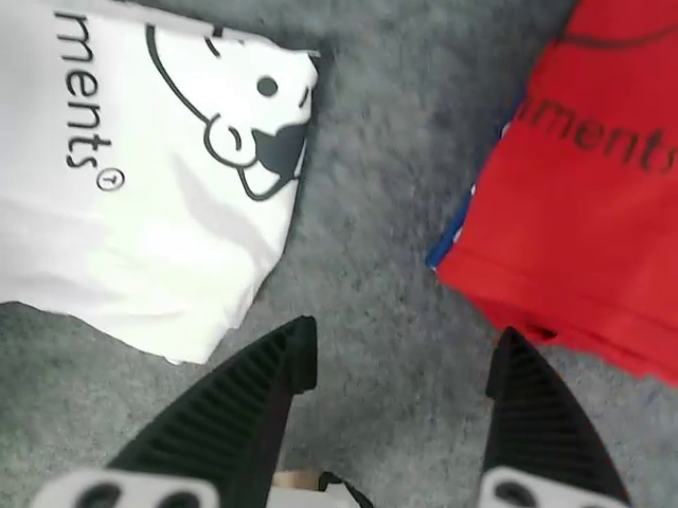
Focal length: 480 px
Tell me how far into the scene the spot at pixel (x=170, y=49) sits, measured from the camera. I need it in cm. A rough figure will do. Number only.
22
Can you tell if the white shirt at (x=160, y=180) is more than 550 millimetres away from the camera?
no
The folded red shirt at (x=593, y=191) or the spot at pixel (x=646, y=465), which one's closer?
folded red shirt at (x=593, y=191)
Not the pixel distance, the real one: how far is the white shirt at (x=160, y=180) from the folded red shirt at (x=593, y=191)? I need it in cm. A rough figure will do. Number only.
20
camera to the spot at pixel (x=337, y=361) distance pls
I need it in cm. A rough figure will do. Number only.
26
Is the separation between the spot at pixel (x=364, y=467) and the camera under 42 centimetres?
yes
